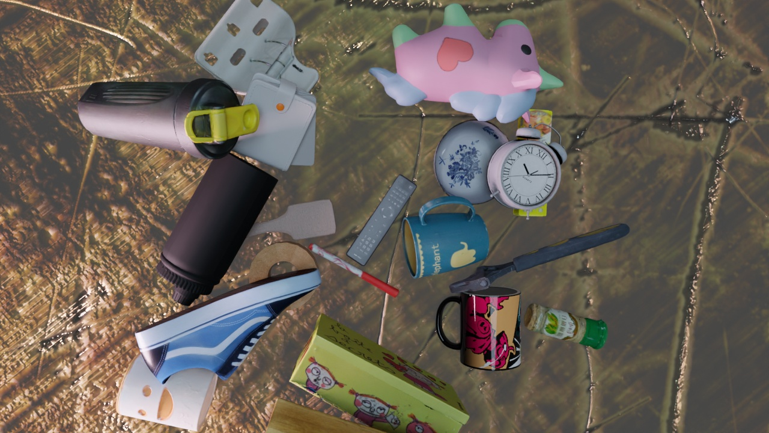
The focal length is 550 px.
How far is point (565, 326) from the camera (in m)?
0.758
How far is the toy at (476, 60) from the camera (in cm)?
71.8
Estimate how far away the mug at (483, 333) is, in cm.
76.0
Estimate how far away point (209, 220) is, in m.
0.683
